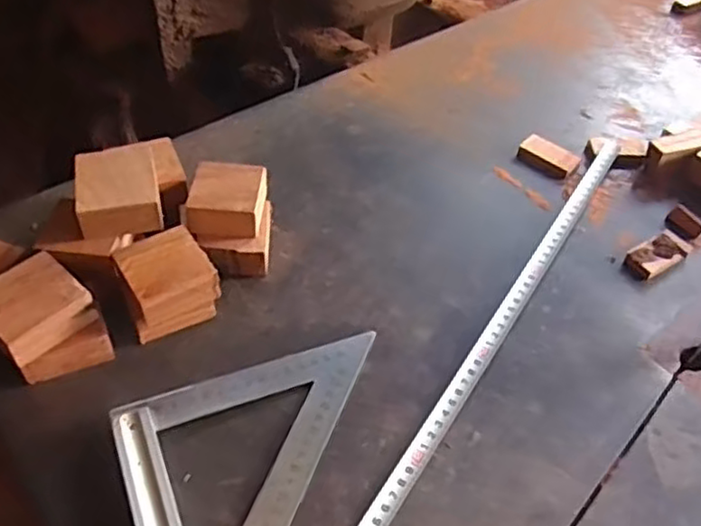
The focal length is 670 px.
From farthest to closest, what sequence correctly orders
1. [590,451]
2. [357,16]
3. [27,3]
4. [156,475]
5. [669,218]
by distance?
[27,3]
[357,16]
[669,218]
[590,451]
[156,475]

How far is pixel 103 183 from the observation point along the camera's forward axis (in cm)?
47.3

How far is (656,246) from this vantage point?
22.71 inches

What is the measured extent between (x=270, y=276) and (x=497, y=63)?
0.41 meters

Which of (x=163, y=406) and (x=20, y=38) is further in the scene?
(x=20, y=38)

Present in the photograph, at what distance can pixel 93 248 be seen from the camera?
47.6cm

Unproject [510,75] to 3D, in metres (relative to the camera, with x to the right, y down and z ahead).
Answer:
(0.180, -0.210, 0.755)

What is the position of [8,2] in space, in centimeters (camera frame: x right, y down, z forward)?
(-67.4, -51.4, 132.5)

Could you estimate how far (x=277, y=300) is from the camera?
521 millimetres

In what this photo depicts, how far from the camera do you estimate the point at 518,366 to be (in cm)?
49.4

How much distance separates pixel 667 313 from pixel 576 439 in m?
0.15

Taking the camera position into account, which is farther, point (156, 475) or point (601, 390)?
point (601, 390)

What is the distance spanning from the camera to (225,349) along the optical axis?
1.606ft

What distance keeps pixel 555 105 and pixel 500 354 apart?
1.139 ft

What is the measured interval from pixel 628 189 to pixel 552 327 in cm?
20.7

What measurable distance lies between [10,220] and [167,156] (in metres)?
0.15

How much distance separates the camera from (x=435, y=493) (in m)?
0.43

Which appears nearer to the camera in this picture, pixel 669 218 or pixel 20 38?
pixel 669 218

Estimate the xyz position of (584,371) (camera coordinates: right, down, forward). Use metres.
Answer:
(0.173, 0.080, 0.496)

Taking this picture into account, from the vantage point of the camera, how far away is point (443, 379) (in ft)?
1.58

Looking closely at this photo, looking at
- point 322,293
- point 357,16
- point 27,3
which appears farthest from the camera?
point 27,3

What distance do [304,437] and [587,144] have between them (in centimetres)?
42.3

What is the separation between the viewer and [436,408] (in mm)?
465
